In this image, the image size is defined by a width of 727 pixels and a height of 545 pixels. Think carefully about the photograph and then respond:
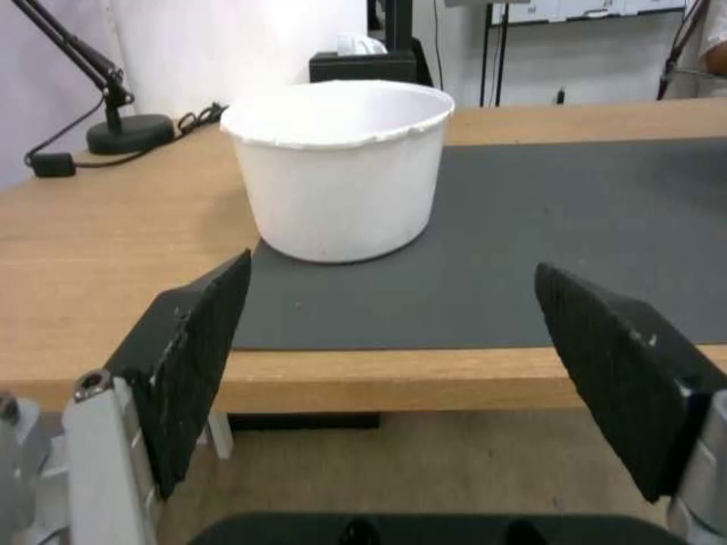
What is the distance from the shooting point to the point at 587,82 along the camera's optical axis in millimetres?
2898

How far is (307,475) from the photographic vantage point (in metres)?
1.085

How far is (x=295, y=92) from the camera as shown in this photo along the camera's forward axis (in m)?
0.458

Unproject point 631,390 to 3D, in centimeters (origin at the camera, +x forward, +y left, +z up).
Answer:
(8.5, -6.2, -2.0)

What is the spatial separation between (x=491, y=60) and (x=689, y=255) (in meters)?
2.892

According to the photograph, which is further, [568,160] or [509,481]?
[509,481]

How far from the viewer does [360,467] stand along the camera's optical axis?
109.8cm

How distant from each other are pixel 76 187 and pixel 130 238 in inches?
8.31

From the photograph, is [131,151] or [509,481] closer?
[131,151]

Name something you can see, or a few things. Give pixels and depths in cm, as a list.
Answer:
- bowl [341, 170]: 29.5 cm

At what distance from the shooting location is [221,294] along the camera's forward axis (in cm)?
10.7

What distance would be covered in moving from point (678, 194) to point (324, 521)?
55.6 centimetres

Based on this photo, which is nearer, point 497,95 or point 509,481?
point 509,481

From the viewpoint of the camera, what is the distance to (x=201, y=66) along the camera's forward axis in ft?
2.644

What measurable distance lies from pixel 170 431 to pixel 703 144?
77.8 cm

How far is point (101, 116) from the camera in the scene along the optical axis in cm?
80.9

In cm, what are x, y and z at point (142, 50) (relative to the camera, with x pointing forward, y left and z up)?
(79.3, 48.1, 36.8)

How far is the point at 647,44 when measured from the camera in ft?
9.115
